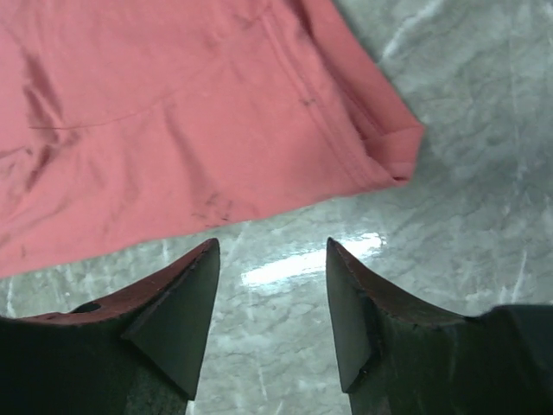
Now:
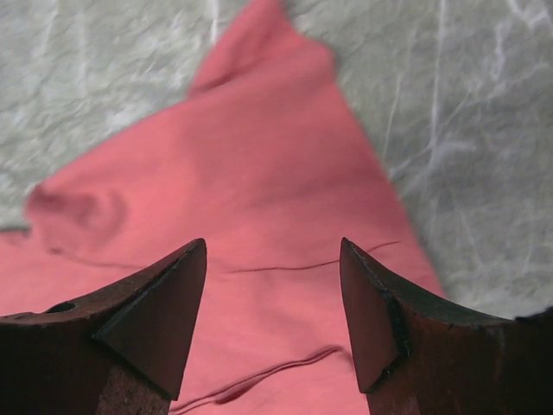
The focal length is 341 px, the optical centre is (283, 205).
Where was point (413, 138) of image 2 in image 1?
out of view
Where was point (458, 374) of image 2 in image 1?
on the gripper
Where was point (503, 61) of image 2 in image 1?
out of view
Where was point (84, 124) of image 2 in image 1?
out of view
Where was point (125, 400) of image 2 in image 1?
on the gripper
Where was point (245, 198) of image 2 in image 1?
out of view
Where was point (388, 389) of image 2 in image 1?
on the gripper
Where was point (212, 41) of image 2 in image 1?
out of view
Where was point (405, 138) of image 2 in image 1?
out of view
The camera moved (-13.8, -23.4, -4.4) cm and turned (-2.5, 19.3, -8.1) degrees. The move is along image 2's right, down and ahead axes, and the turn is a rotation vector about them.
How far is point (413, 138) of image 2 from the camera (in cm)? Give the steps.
In image 1: out of view, so can't triangulate
Depth ≈ 17.8 cm
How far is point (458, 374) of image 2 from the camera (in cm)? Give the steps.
In image 1: it moves with the camera, so can't triangulate
Depth ≈ 5.3 cm
